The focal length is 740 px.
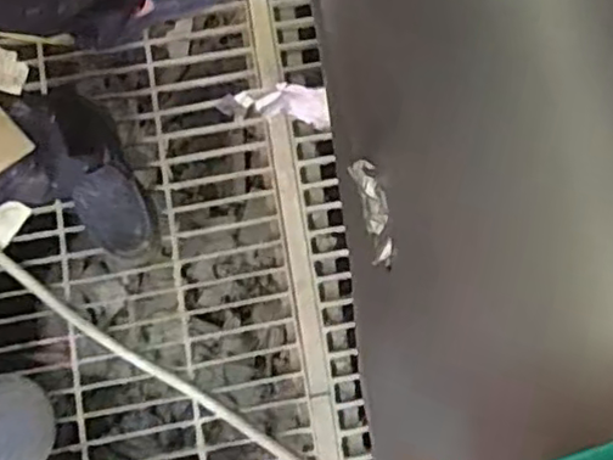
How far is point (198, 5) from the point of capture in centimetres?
120.6

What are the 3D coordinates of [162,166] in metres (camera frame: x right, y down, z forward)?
(-0.226, -0.111, 1.266)

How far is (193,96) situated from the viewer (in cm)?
127.2

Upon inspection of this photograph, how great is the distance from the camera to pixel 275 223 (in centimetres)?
125.1

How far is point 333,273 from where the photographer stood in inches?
48.37

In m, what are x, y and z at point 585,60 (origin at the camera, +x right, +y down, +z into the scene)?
(0.085, -0.052, 0.209)

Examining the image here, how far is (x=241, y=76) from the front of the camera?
4.140 feet

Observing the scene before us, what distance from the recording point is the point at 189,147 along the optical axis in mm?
1275

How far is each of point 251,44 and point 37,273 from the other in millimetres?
490

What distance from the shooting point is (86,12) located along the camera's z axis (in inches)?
41.67

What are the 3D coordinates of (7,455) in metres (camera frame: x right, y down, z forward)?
(-0.407, 0.309, 1.196)

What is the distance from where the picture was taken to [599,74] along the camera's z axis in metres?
0.204

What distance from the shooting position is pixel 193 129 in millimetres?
1270

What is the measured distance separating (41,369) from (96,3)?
0.586 meters

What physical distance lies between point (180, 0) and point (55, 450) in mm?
713
